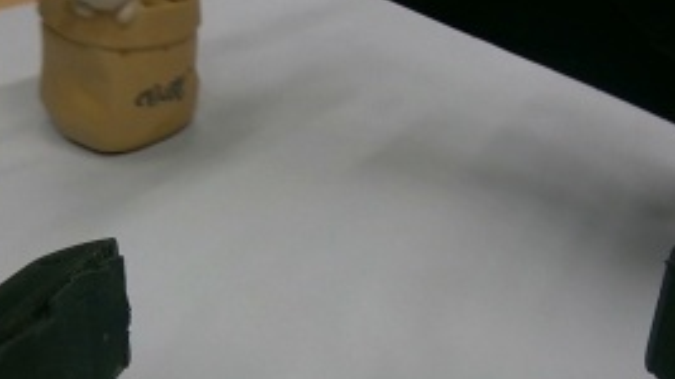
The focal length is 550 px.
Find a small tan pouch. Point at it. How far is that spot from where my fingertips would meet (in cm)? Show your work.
Where the fingertips would meet: pixel (383, 281), depth ~ 11.4 cm
Small tan pouch: pixel (117, 92), depth ~ 27.2 cm
Forward = object depth - fingertip depth = 27.2 - 11.4 = 15.8 cm
Right of the fingertips ~ -11.8 cm
Down from the fingertips ~ -8.4 cm
Distance = sqrt(forward**2 + right**2 + down**2) = sqrt(15.8**2 + (-11.8)**2 + (-8.4)**2) = 21.4 cm
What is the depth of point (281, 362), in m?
0.225
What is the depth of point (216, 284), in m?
0.248
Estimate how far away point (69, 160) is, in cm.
28.7
